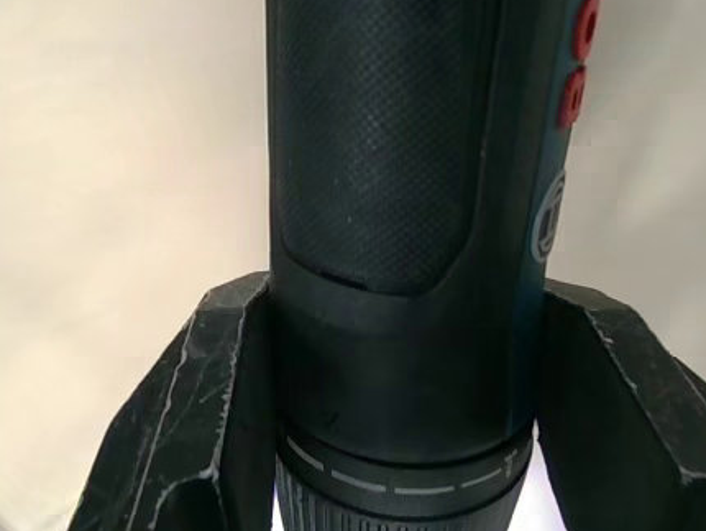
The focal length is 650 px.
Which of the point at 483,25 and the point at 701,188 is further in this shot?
the point at 701,188

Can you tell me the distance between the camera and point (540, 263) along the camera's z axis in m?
0.076

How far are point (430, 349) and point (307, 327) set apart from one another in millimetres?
15

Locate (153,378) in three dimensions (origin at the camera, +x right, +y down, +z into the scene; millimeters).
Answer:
(-21, 12, 70)

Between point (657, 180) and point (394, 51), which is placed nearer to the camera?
point (394, 51)

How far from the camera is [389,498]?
83 mm

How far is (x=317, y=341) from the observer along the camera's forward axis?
0.077 meters

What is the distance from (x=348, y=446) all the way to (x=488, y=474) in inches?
0.72

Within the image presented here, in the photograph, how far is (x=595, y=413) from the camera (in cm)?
7.4

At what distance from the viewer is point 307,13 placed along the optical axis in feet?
0.211

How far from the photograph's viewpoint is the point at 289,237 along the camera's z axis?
7.6 cm

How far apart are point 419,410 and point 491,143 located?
32mm

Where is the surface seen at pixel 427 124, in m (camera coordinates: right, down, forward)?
(0.007, -0.014, 0.063)

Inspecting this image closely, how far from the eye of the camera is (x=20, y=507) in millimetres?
151

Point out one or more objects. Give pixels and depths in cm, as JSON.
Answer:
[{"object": "screwdriver", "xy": [403, 76], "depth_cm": 6.2}]

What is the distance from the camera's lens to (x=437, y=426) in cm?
7.8

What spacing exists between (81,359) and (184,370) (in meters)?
0.079

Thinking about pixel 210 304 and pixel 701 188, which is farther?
pixel 701 188
